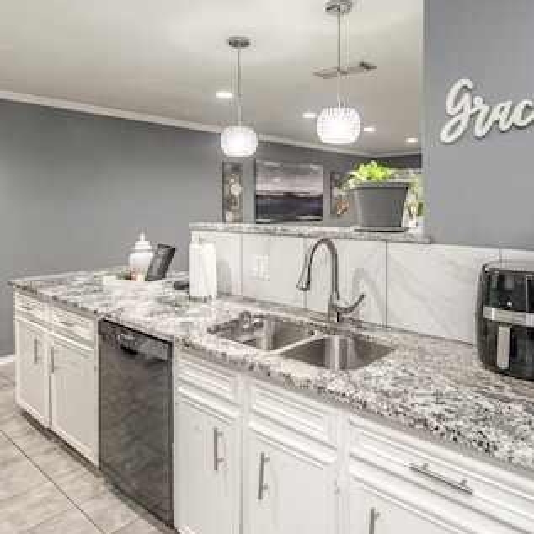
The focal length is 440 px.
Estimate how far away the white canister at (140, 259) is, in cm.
292.6
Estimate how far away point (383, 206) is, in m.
2.02
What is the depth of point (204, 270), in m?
2.40
